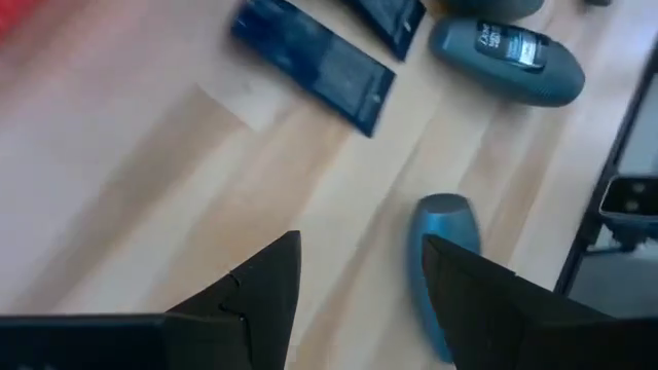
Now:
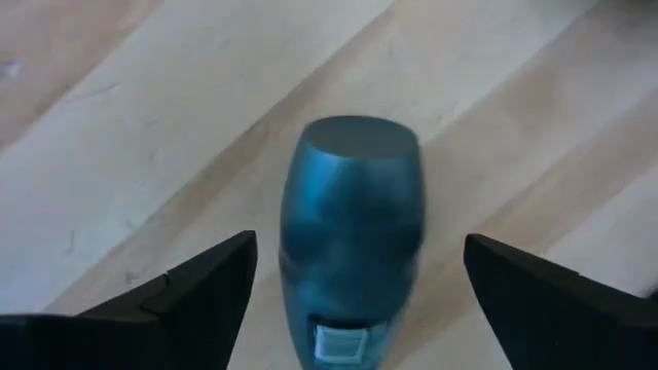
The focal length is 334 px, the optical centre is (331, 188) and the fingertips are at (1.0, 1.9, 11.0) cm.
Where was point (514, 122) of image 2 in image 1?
[482, 177]
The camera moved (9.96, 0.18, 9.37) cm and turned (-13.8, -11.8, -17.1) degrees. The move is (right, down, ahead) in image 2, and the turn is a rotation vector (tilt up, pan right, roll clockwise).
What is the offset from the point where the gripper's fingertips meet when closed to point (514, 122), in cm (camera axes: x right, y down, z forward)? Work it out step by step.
Same point in image 1: (482, 177)
Lens distortion: small
Corrected for the turn = (482, 177) rotated by (13.8, 11.8, 17.1) degrees = (588, 153)
Disparity in x = 588 − 514 = 74 px
Pixels from centre = 588 − 331 = 257 px
Depth = (focal length × move right − pixels from centre × move ahead) ÷ disparity = (334 × 9.96 − 257 × 9.37) ÷ 74 = (3326.64 − 2408.09) ÷ 74 = 918.55 ÷ 74 = 12.4 cm
Right of the camera = (x − centre x) × depth ÷ focal length = (514 − 331) × 12.4 ÷ 334 = 6.8 cm
Down from the camera = (y − centre y) × depth ÷ focal length = (122 − 188) × 12.4 ÷ 334 = -2.5 cm
From the fingertips = (right, down, depth) − fingertips = (6.8, -2.5, 12.4) − (1.0, 1.9, 11.0) = (5.8, -4.4, 1.4) cm
If I closed now, would that point be between the fingertips? no
